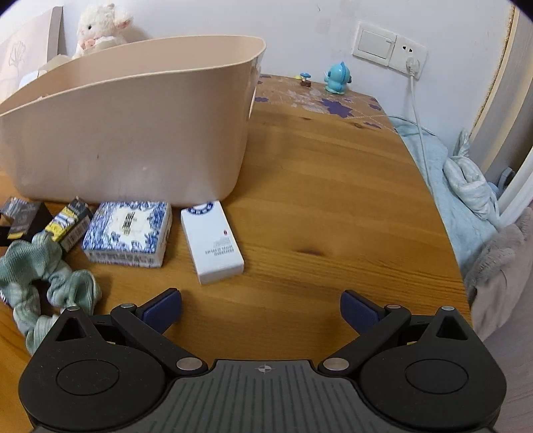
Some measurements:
1. Does the white box at x=213, y=248 have a width larger than 7.2 cm? Answer in JSON.
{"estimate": false}
2. Given the blue figurine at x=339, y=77, is the blue-white patterned box at x=128, y=233 left or right of it in the image? Answer in JSON.
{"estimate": "left"}
3. Locate the scrunchie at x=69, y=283 first; is the blue figurine on its left or right side in the image? Answer in JSON.
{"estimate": "right"}
4. In image coordinates, is the white box at x=213, y=248 located right or left of the blue-white patterned box at x=128, y=233? Answer in JSON.
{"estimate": "right"}
